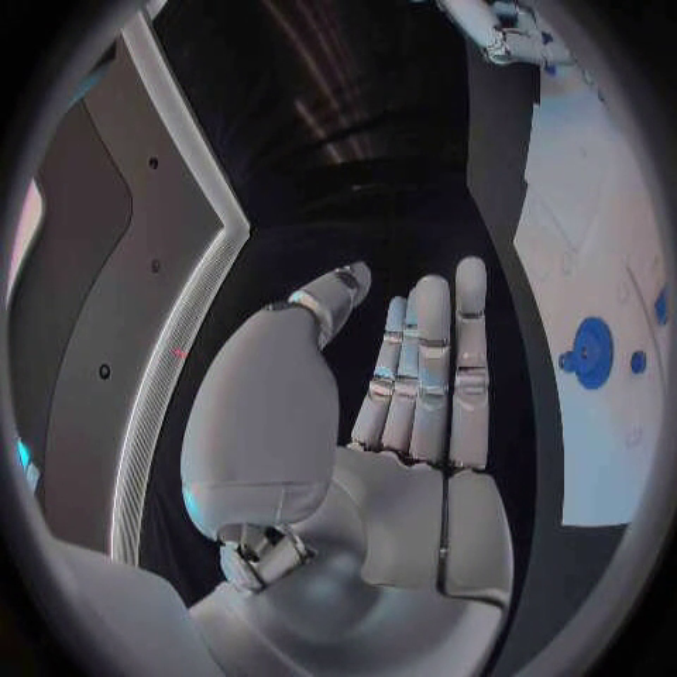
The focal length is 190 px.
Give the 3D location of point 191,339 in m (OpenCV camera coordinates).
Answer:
(-1.048, 0.009, 1.095)

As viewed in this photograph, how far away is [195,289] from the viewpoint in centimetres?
112.0

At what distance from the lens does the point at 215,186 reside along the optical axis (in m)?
1.175

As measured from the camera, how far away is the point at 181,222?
100.8 centimetres

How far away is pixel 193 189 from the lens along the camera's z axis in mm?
1042

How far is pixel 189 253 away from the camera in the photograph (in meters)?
1.098

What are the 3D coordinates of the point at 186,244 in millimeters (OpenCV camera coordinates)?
(-1137, -553, 1073)

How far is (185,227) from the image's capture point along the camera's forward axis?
1.043 metres

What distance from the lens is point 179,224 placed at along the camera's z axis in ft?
3.293

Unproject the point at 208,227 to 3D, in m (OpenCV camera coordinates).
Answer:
(-1.046, -0.697, 1.193)

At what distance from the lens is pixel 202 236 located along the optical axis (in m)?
1.164

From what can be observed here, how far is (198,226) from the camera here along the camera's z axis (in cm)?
112.5
